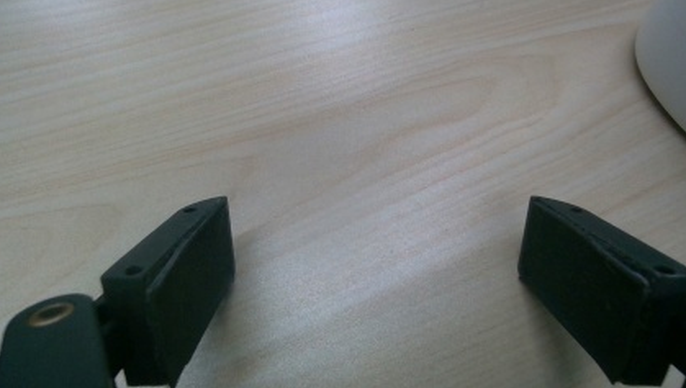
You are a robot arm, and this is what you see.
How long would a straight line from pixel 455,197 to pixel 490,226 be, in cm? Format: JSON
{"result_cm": 1.4}
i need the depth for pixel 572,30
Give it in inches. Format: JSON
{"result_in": 6.1}
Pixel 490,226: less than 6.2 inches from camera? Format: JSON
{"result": true}
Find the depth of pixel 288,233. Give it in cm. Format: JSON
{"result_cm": 11.0}
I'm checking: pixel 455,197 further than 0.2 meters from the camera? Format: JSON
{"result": false}
